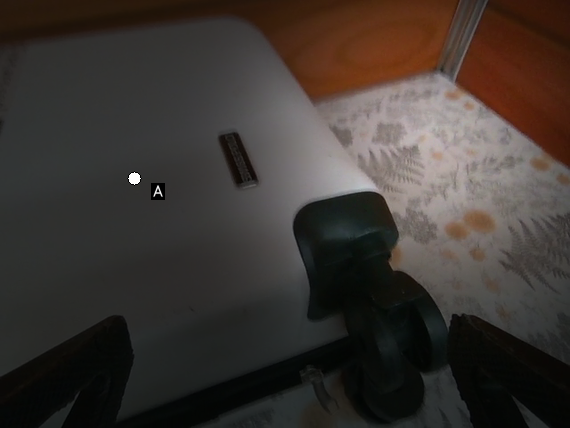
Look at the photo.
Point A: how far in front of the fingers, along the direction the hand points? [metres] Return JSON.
{"estimate_m": 0.128}
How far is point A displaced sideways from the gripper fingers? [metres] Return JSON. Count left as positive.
{"left_m": 0.096}
